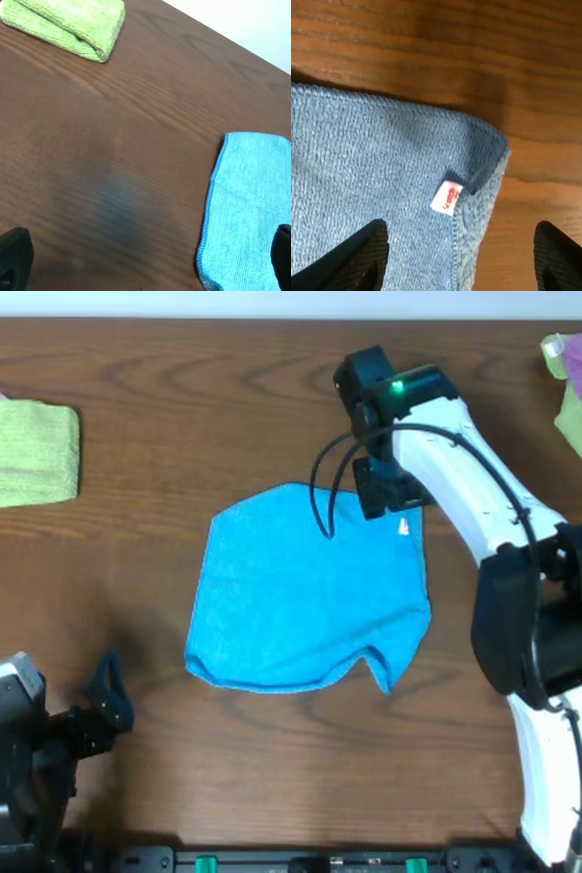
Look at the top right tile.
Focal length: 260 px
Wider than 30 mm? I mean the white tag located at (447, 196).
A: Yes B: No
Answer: B: No
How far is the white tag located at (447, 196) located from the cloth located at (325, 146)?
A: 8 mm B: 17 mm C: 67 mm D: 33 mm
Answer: C: 67 mm
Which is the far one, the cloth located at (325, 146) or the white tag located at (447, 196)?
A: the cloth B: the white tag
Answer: B: the white tag
